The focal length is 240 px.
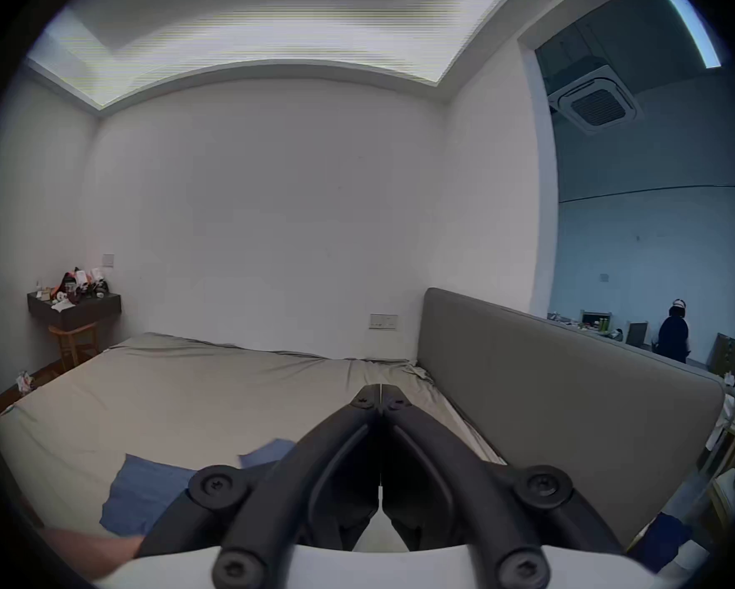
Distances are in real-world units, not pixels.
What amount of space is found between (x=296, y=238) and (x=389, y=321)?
2.088ft

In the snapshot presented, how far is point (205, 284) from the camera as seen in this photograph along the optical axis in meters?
1.114

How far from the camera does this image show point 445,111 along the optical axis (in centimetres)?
98.4

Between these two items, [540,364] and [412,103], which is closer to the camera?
[540,364]

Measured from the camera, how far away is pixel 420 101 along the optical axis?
0.960 meters

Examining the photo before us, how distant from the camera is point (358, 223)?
1116 mm

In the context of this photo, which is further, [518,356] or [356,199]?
[356,199]

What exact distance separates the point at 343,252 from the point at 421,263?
1.316 ft

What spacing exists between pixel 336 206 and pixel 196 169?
2.740 feet

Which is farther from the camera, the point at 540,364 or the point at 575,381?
the point at 540,364

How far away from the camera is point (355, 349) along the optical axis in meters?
1.270

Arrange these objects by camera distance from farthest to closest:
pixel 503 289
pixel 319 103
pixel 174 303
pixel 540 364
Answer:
1. pixel 174 303
2. pixel 319 103
3. pixel 503 289
4. pixel 540 364

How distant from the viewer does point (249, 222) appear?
1064 mm

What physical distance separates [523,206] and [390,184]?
26.16 inches

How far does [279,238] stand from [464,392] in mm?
1053

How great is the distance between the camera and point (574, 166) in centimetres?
194.6

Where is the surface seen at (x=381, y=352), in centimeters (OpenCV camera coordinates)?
(7.8, 32.0, 128.8)

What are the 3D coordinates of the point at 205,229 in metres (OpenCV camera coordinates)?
(-0.861, -0.337, 1.046)

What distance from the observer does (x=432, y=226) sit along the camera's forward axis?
1.143 meters

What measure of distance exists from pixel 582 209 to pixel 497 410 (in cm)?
302.7

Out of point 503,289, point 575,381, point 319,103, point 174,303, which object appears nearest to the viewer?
point 575,381

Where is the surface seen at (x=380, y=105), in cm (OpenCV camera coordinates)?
(5.4, -96.1, 96.3)

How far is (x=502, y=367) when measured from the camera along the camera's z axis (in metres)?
0.582
